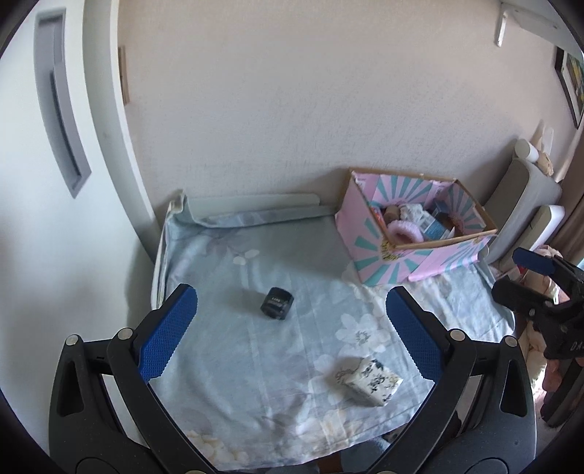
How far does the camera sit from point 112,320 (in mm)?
239

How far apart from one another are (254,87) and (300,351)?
0.365 meters

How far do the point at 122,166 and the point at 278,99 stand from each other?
24.0 centimetres

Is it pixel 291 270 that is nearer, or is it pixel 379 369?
pixel 379 369

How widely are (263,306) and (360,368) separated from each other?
0.162 metres

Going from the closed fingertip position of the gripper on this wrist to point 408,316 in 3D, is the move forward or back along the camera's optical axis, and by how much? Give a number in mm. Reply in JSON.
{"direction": "back", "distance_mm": 50}

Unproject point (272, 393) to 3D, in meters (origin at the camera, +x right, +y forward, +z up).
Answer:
(-0.025, 0.248, -0.212)

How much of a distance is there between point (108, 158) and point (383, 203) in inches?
18.90

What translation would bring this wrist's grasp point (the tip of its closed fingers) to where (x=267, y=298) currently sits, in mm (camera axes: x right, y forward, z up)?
(-32, 170, -52)

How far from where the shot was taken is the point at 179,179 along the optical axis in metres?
0.330

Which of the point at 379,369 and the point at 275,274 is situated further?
the point at 275,274

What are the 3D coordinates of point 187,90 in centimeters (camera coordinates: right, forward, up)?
(-13.5, 22.7, 19.0)

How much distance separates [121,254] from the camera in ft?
0.875

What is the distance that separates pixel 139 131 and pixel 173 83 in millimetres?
87

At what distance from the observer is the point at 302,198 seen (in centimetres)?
40.5

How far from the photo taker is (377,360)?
280 millimetres

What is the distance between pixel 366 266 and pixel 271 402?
0.247m

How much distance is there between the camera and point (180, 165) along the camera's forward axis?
311 millimetres

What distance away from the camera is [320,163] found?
0.359 metres

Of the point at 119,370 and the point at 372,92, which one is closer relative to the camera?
the point at 119,370

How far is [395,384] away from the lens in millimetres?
232

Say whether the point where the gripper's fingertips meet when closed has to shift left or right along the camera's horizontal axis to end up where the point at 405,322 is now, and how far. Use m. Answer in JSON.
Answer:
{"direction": "right", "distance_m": 0.050}

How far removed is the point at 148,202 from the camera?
1.071ft

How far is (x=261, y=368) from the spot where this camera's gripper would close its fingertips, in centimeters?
20.4

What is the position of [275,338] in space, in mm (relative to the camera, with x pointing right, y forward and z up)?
(-22, 294, -145)
